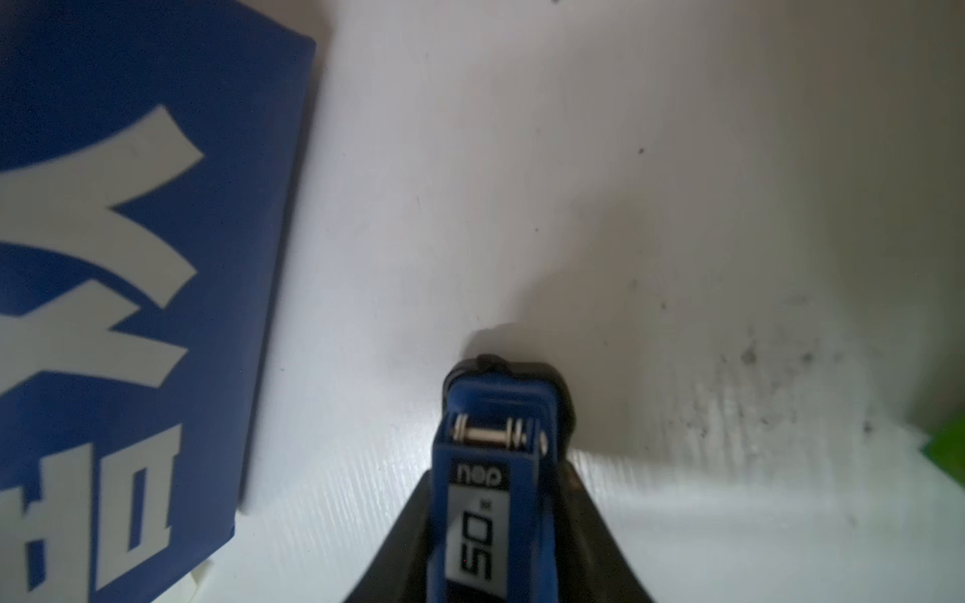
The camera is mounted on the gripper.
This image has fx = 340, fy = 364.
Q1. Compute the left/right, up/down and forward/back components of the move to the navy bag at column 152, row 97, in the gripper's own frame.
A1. Left by 7.6 cm / up by 9.1 cm / forward by 2.1 cm.

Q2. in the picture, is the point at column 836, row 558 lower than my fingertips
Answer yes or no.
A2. Yes.

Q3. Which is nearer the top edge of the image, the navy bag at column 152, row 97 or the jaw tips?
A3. The navy bag at column 152, row 97.

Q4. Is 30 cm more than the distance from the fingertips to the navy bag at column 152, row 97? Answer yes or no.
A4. Yes.

